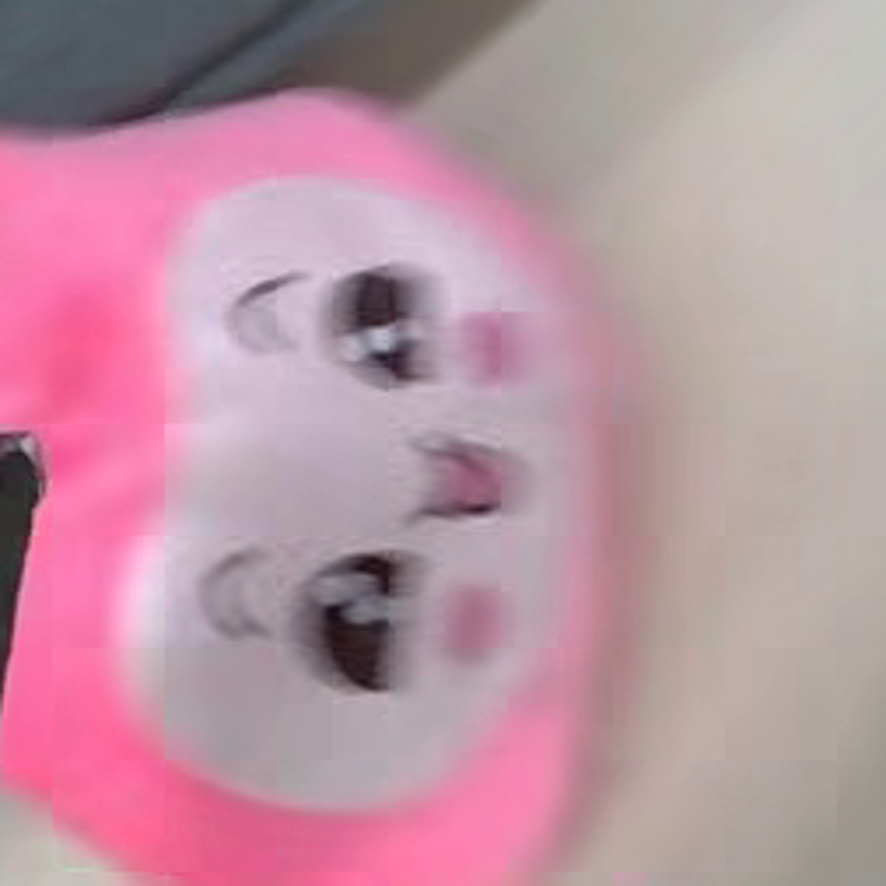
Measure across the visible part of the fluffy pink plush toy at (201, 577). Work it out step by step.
Physical span ≈ 8.0 cm
Edge pixels: (108, 854), (360, 107)
Apparent span = √((360 - 108)² + (854 - 107)²) = 788 px
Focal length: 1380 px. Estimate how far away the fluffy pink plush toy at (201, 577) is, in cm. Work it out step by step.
Distance = focal length · physical span / apparent span = 1380 · 8.0 / 788 = 14.0 cm
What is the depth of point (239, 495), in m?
0.129
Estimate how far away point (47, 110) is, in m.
0.160
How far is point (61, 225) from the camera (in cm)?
13.7
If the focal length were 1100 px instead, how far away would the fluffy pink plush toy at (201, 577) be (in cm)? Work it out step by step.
Distance = focal length · physical span / apparent span = 1100 · 8.0 / 788 = 11.2 cm
